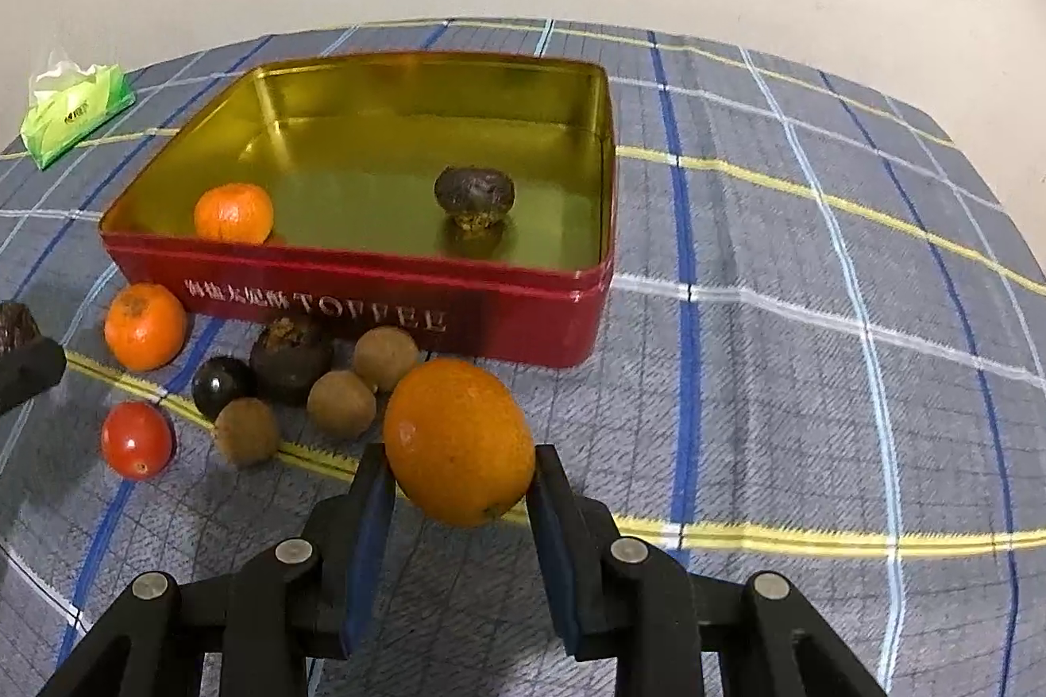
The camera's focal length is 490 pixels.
Q1. After mirroring the image left-to-right, which would appear higher, the large orange at column 454, row 431 or the dark wrinkled fruit at column 476, row 198?
A1. The dark wrinkled fruit

Q2. In a camera frame with z pointing forward, is the z-offset from the dark wrinkled fruit at column 476, row 198 to the large orange at column 454, row 431 negative or positive?
A2. Negative

